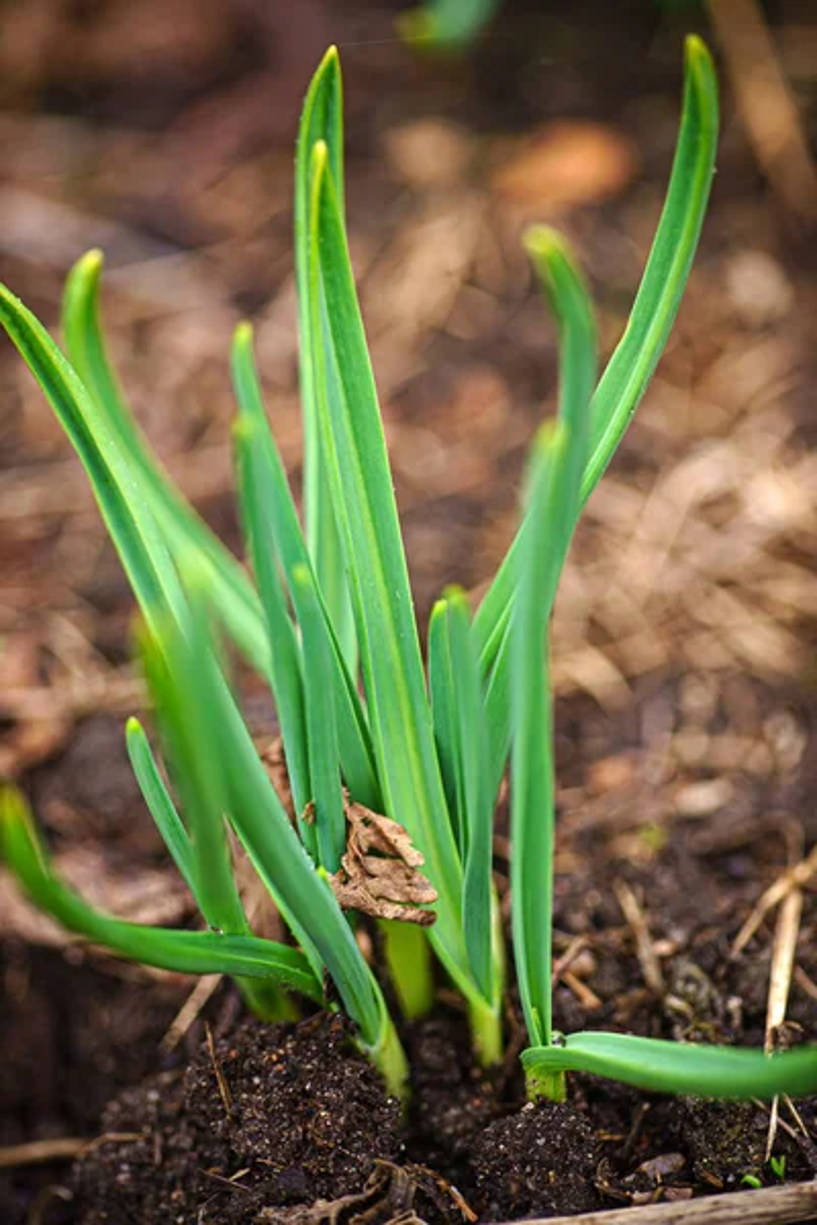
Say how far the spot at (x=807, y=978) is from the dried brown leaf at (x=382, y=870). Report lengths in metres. 0.094 m
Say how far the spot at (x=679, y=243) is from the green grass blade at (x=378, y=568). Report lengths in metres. 0.069 m
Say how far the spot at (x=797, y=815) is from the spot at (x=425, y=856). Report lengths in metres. 0.124 m
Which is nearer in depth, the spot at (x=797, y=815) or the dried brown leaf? the dried brown leaf
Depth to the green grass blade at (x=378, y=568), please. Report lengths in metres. 0.268 m
